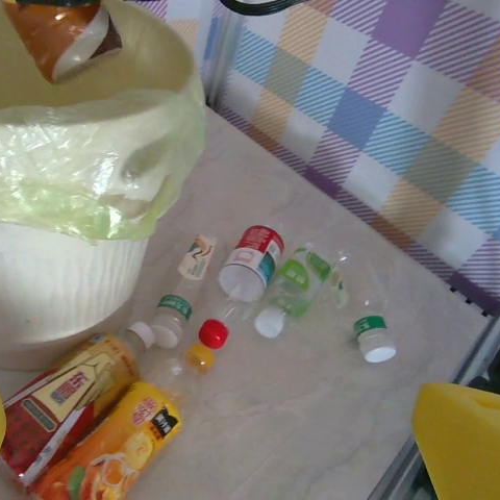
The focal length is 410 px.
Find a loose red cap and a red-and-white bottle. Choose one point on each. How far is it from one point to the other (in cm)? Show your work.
Loose red cap: at (213, 334), depth ≈ 45.5 cm
Red-and-white bottle: at (252, 261), depth ≈ 51.7 cm
Offset across the image ≈ 9.4 cm
Depth offset = 51.7 - 45.5 = 6.2 cm
Total distance = √(offset across the image² + depth offset²) = √(9.4² + 6.2²) = 11.3 cm
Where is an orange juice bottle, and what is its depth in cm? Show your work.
Location: (111, 443)
Edges: (119, 402), (163, 445)
Size in the image = √((163 - 119)² + (445 - 402)²) = 62 px
Real size ≈ 5.4 cm
Distance = focal length · real size / size in the image = 410 · 5.4 / 62 = 35.7 cm
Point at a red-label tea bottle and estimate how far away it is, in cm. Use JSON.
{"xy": [59, 402], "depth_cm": 34.4}
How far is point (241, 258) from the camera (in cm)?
51.8
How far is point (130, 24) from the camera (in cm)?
37.7
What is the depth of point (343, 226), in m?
0.724
